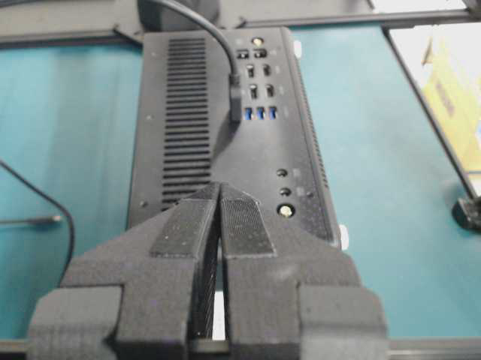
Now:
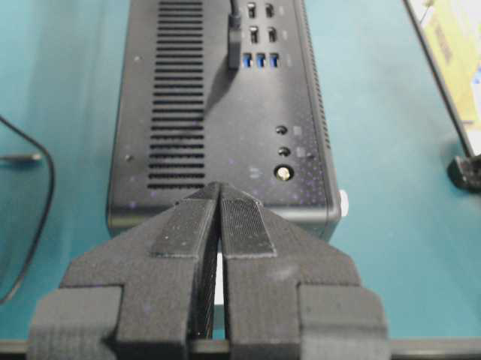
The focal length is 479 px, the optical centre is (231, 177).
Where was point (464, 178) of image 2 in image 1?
[469, 219]
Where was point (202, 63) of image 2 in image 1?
[207, 118]
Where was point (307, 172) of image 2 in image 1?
[307, 209]
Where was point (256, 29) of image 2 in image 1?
[255, 87]
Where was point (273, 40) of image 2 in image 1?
[271, 95]
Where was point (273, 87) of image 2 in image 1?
[273, 136]
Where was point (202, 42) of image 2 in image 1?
[207, 100]
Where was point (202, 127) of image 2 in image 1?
[209, 174]
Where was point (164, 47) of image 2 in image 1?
[173, 106]
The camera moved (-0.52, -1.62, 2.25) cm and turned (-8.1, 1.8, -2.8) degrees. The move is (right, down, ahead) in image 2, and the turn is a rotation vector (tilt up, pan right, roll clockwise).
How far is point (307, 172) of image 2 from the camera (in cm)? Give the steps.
Same point in image 1: (307, 209)
Lens distortion: small
Corrected for the turn = (307, 209) rotated by (8.1, -1.8, 2.8) degrees = (292, 144)
Shift in y = 144 - 172 = -28 px
Pixels from centre = 144 - 177 = -33 px
Depth = (focal length * move down - pixels from centre * move ahead) / shift = (479 * (-1.62) - (-33) * 2.25) / (-28) = (-775.98 - (-74.25)) / (-28) = -701.73 / (-28) = 25.1 cm
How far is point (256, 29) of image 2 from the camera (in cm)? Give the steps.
Same point in image 1: (255, 87)
Lens distortion: small
Corrected for the turn = (255, 87) rotated by (8.1, -1.8, 2.8) degrees = (247, 16)
Shift in y = 16 - 29 = -13 px
Pixels from centre = 16 - 177 = -161 px
Depth = (focal length * move down - pixels from centre * move ahead) / shift = (479 * (-1.62) - (-161) * 2.25) / (-13) = (-775.98 - (-362.25)) / (-13) = -413.73 / (-13) = 31.8 cm
